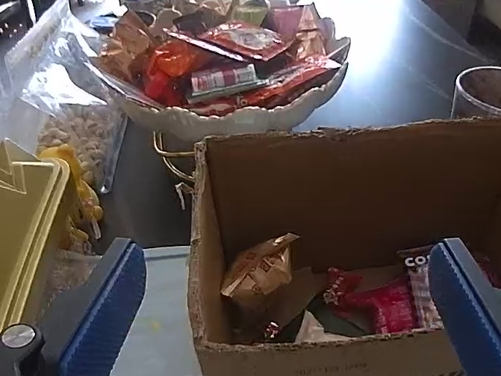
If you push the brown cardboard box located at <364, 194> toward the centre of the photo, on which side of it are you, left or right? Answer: right
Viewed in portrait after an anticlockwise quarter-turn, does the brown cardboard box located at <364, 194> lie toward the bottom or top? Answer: top
